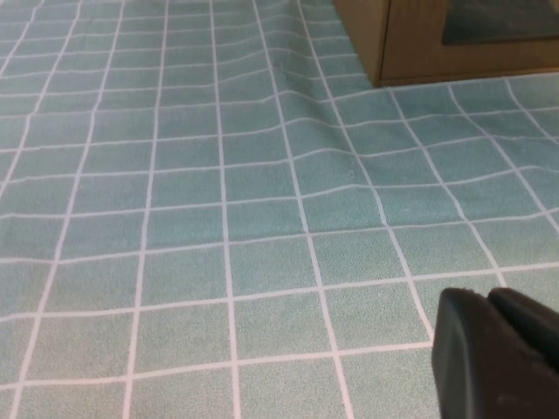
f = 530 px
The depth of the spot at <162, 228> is 31.3 cm.
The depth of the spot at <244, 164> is 35.4 cm.
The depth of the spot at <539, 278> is 27.6 cm.
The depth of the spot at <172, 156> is 36.3 cm.
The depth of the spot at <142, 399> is 23.5 cm.
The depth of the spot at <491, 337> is 9.0 cm.
